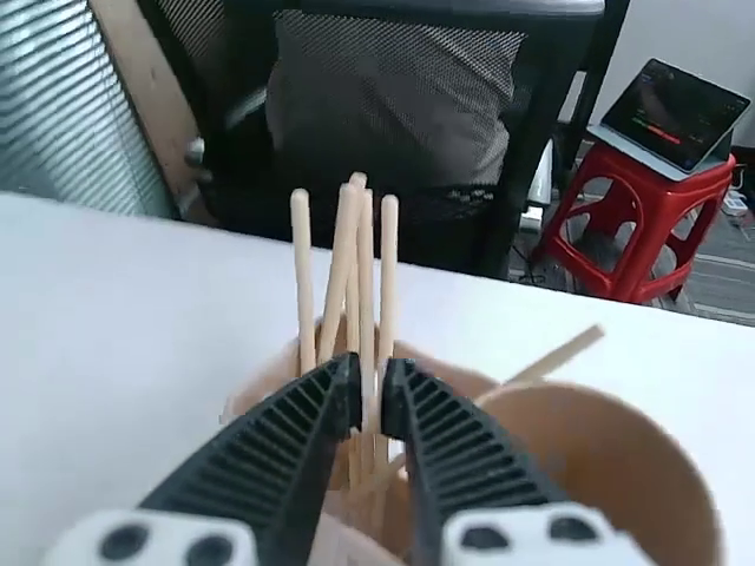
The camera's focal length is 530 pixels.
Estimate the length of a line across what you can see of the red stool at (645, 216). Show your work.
Real size ~ 37.9 cm
Edges: (574, 180), (700, 244)
Size in the image = sqrt((700 - 574)**2 + (244 - 180)**2) = 141 px
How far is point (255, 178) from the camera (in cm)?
78.3
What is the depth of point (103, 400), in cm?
35.0
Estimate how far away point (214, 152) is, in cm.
76.4
